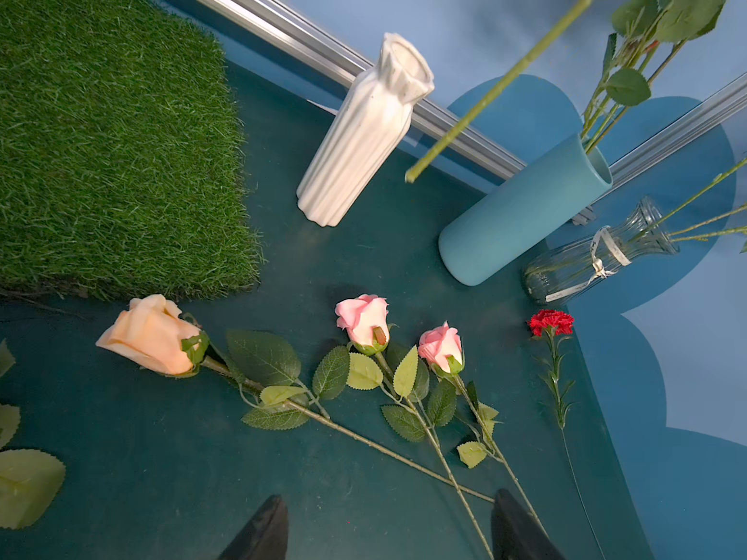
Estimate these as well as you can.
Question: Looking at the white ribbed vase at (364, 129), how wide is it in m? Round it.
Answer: 0.06 metres.

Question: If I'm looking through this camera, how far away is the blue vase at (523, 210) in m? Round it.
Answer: 0.39 metres.

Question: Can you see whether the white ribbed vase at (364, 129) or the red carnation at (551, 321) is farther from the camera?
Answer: The red carnation.

